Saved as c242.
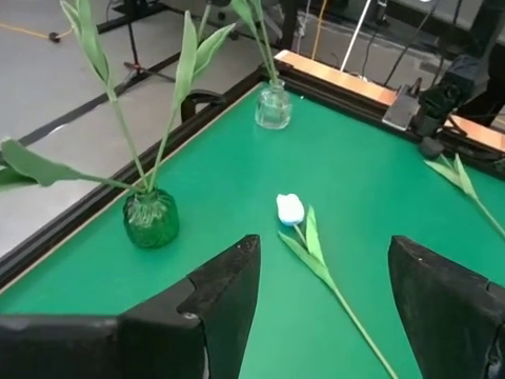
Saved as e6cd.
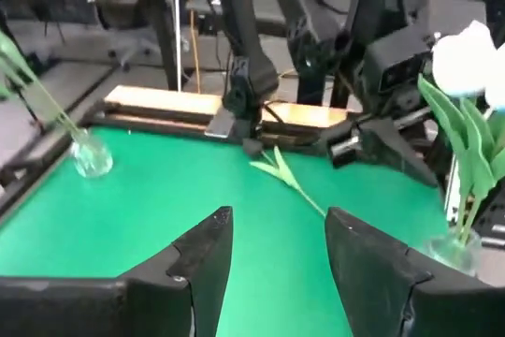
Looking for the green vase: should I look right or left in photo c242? left
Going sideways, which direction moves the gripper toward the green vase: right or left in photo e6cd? right
